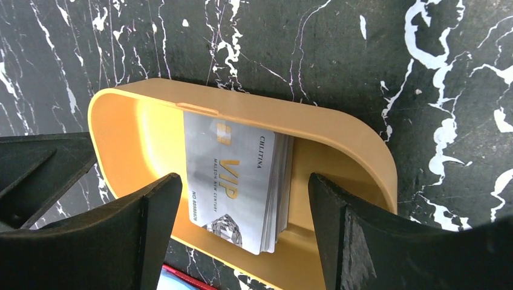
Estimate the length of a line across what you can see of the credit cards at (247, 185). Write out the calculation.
Physical size ~ 5.8 cm
Endpoints: (187, 180), (283, 189)
Size in the image = sqrt((283 - 187)**2 + (189 - 180)**2) = 96 px
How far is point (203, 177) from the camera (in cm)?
15.2
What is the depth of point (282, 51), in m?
0.14
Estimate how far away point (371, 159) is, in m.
0.10
